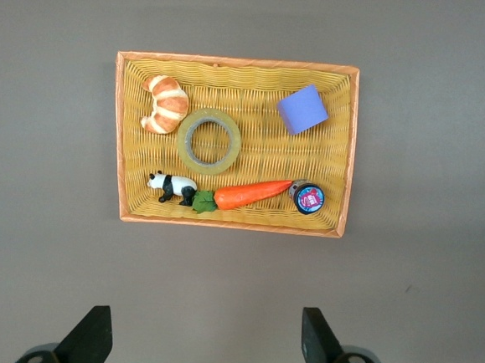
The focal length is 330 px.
### From the camera's point of view, which way should the gripper move to reach the panda near (x=172, y=184), left or right?
left

### In top-left-origin pixel coordinates, would checking whether the y of the tape near (x=203, y=116) exceeds the y of the panda near (x=172, y=184) return true?
no

